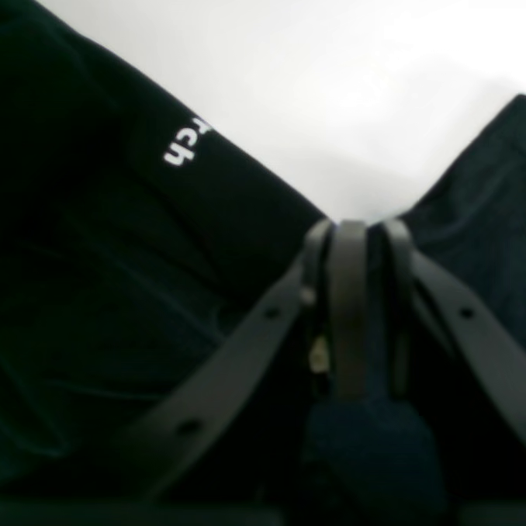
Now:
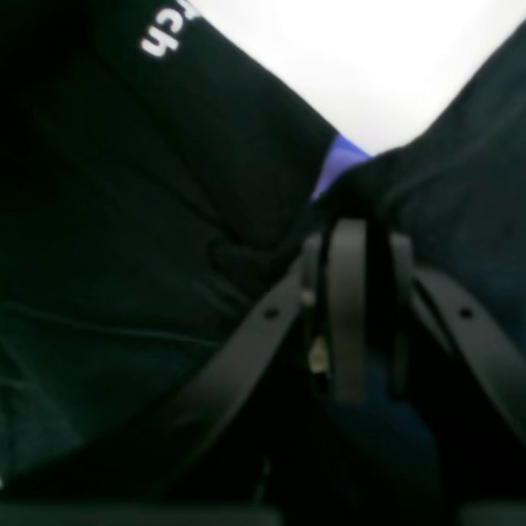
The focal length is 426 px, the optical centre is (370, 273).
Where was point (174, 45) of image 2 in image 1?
[190, 155]
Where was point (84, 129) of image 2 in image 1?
[113, 225]
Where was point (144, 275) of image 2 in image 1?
[164, 350]
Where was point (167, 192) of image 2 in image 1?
[184, 276]
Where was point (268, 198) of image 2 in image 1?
[271, 278]
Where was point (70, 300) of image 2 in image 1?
[99, 375]
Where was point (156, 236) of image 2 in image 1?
[174, 314]
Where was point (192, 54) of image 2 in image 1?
[204, 157]
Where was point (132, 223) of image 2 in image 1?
[153, 304]
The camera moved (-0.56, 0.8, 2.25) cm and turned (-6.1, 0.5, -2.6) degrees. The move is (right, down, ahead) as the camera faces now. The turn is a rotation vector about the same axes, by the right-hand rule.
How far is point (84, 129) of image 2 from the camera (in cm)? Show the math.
Same point in image 1: (113, 225)
Lens distortion: small
Corrected for the turn = (113, 225) rotated by (6.1, -0.5, 2.6) degrees = (106, 166)
Parallax in y = 166 - 129 = 37 px
Pixels from centre = 166 - 273 = -107 px
Depth = (focal length * move down - pixels from centre * move ahead) / parallax = (426 * 0.8 - (-107) * 2.25) / 37 = (340.8 - (-240.75)) / 37 = 581.55 / 37 = 15.7 cm
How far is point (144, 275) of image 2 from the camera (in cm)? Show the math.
Same point in image 1: (164, 350)
Lens distortion: small
Corrected for the turn = (164, 350) rotated by (6.1, -0.5, 2.6) degrees = (160, 295)
Parallax in y = 295 - 275 = 20 px
Pixels from centre = 295 - 273 = 22 px
Depth = (focal length * move down - pixels from centre * move ahead) / parallax = (426 * 0.8 - 22 * 2.25) / 20 = (340.8 - 49.5) / 20 = 291.3 / 20 = 14.6 cm
